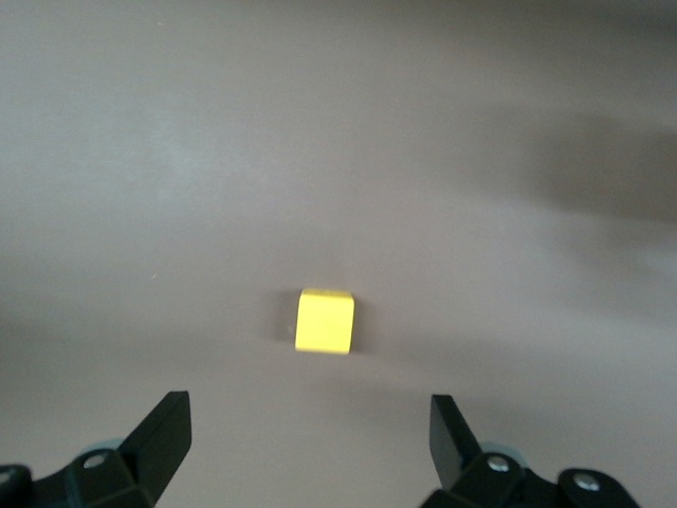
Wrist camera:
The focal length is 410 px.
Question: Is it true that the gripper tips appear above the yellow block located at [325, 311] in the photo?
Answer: No.

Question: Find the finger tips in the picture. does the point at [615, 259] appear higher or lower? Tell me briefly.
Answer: In the picture, the point at [615, 259] appears higher than the finger tips.

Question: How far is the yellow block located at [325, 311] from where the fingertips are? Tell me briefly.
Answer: The yellow block located at [325, 311] is located 20.9 cm from the end effector's fingertips.

